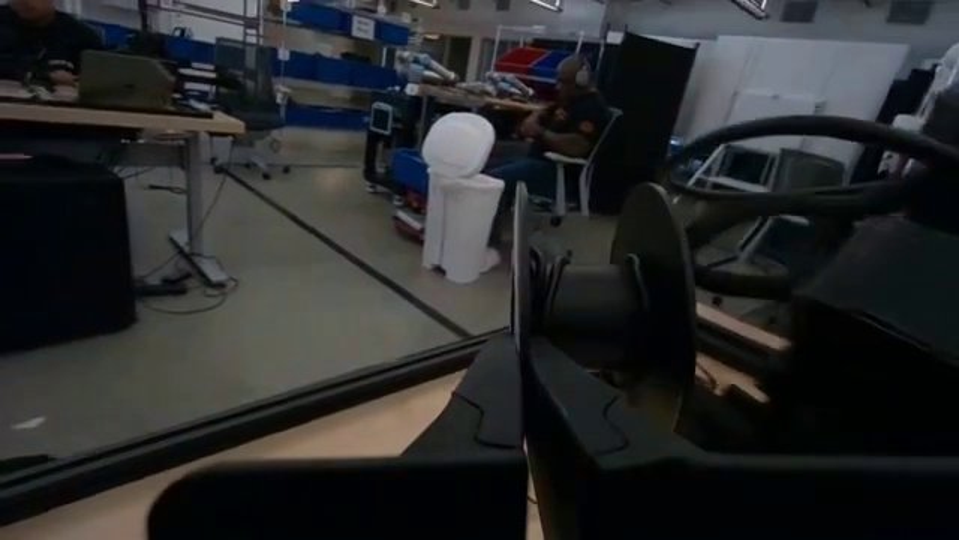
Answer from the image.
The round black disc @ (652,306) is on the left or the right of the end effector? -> right
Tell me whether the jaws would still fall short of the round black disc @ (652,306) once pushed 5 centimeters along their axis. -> no
